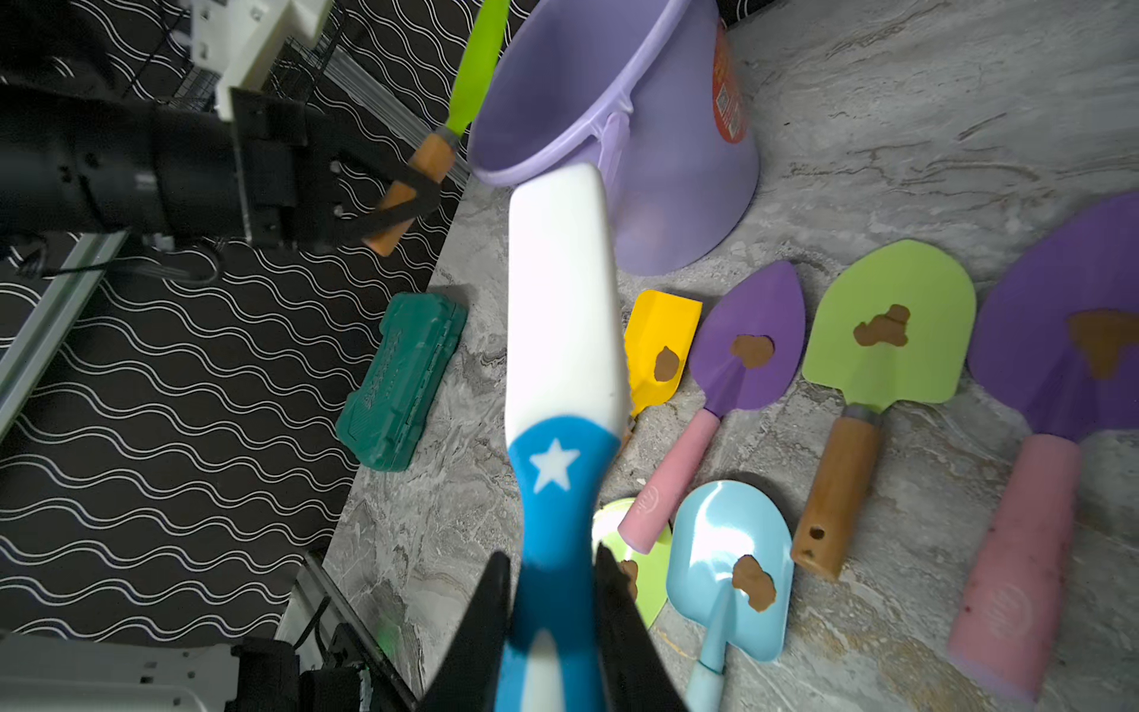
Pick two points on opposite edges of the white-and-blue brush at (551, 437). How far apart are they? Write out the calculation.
Physical size ≈ 3.0 cm
Opposite edges: (505, 436), (624, 440)
Size in pixels = sqrt((624 - 505)^2 + (440 - 436)^2) = 119 px
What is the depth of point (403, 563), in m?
0.482
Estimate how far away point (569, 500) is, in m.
0.088
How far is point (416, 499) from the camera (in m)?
0.511
